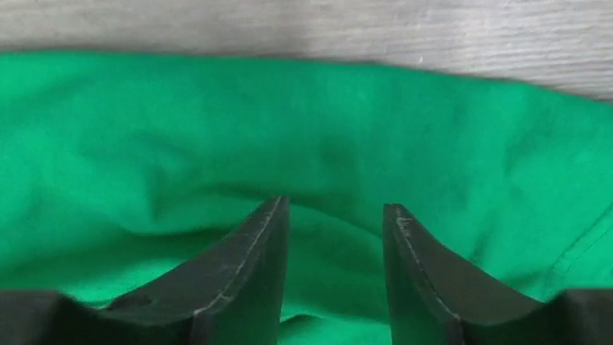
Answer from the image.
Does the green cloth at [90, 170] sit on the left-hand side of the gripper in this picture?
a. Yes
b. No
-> a.
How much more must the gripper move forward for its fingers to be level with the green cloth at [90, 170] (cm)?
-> 2.0cm.
